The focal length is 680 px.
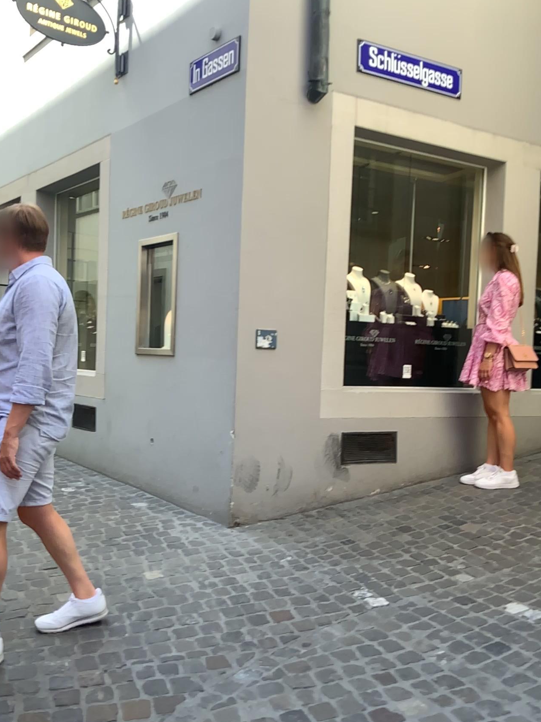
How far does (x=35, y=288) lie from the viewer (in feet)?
8.02

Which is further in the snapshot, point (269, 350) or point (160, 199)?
point (160, 199)

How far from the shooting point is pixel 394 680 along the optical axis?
239 centimetres

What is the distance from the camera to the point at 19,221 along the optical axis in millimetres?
2603

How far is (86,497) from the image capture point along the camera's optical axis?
4763 millimetres

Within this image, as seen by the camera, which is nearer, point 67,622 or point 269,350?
point 67,622

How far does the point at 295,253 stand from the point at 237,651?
2473 millimetres

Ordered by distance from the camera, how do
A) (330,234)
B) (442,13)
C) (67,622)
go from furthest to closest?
(442,13) > (330,234) > (67,622)

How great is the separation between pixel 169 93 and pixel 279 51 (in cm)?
103

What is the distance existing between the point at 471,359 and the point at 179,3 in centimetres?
319

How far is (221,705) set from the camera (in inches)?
89.5

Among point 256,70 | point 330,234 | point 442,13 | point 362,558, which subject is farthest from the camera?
point 442,13

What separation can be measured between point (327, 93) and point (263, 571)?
2942mm

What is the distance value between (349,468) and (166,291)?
1759 millimetres

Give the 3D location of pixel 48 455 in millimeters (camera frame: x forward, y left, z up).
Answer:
(2584, 842, -359)

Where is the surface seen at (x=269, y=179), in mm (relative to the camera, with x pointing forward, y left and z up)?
(4171, 6, 1104)

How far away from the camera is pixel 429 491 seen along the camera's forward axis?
4.68 m

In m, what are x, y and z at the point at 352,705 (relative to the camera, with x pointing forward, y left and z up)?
(2.24, -0.27, -1.14)

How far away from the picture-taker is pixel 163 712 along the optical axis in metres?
2.24

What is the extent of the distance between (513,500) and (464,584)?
1.30 metres

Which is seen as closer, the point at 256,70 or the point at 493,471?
the point at 256,70

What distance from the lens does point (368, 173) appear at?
16.3ft

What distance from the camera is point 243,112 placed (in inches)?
161
